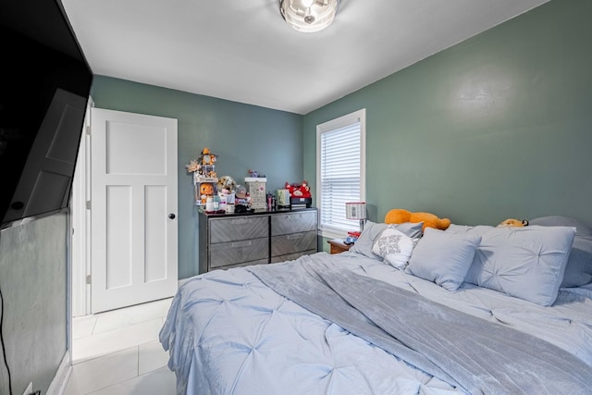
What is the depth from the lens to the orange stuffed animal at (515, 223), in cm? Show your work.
Edge pixels: (500, 222), (528, 224)
True size parallel to the image plane: about 20.4 cm
Size in the image = sqrt((528 - 500)^2 + (224 - 222)^2) = 28 px
Focal length: about 260 px
Depth = focal length * true size / size in the image = 260 * 20.4 / 28 = 189.4 cm
